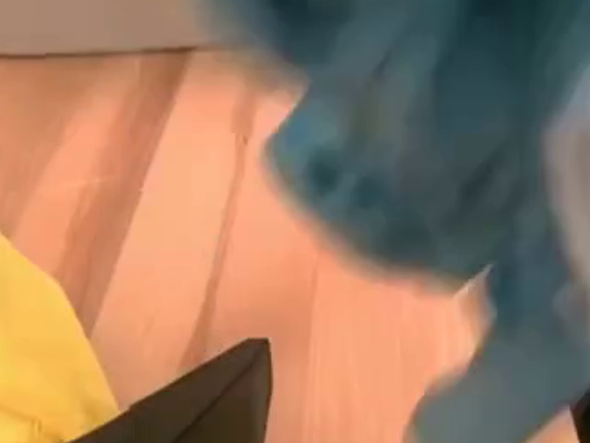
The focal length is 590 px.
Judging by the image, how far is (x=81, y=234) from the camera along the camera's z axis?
28.6 cm

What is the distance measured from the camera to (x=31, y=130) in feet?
1.05

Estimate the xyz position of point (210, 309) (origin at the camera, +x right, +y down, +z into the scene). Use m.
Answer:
(-0.038, 0.040, 0.275)

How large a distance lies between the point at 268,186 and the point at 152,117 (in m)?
0.08

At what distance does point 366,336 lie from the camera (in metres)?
0.28

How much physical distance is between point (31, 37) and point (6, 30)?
1.2cm

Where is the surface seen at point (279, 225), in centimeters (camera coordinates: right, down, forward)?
(-0.7, 0.2, 31.6)

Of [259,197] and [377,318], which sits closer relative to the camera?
[377,318]

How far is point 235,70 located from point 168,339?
199mm

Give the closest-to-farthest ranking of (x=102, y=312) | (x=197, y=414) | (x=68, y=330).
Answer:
(x=197, y=414) < (x=68, y=330) < (x=102, y=312)

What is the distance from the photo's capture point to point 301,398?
25.4cm

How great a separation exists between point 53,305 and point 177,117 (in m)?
0.17

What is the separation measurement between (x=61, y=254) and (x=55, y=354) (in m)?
0.09

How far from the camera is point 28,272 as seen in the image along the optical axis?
0.692 ft

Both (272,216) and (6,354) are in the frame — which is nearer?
(6,354)

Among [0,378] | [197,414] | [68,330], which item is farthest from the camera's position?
[68,330]

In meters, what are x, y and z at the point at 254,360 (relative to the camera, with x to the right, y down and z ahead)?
(-0.006, 0.022, 0.094)

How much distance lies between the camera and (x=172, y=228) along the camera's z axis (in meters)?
0.30

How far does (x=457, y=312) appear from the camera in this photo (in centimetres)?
30.5

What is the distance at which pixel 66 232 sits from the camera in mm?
285

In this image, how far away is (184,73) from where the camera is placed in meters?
0.38

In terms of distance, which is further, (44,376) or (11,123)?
(11,123)

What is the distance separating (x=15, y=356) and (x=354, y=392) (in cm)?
14.0
